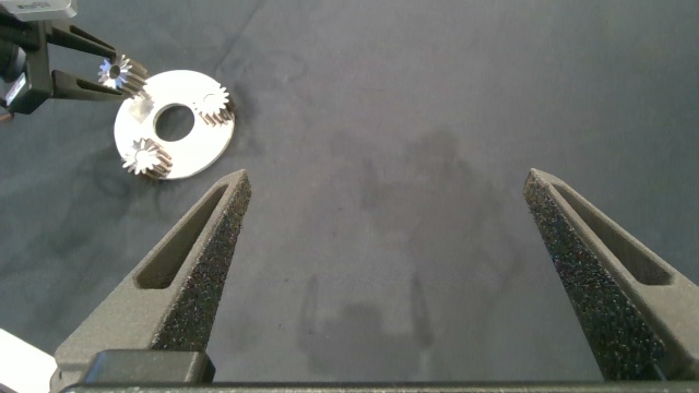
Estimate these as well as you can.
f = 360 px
[request] What distance separates the surface at 98,344 from the camera? (in millimeters) Format: JSON
[reply] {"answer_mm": 66}
[request] What distance separates the surface at 210,73 from the camera? (in millimeters) Format: JSON
[reply] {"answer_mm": 441}
[request] What distance separates the surface at 417,257 from the camera? (in millimeters) Format: JSON
[reply] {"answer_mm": 377}
